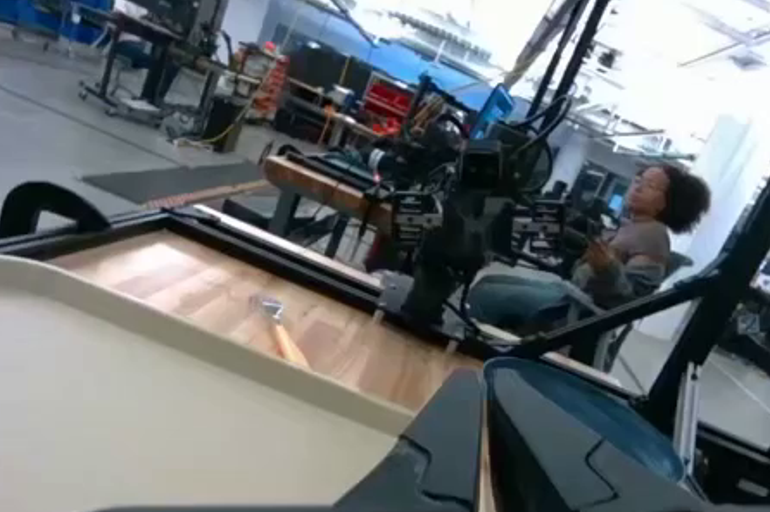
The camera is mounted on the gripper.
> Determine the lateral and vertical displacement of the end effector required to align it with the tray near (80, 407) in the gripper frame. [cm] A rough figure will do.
26 cm left, 14 cm down
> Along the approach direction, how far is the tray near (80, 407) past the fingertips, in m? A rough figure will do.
0.23 m
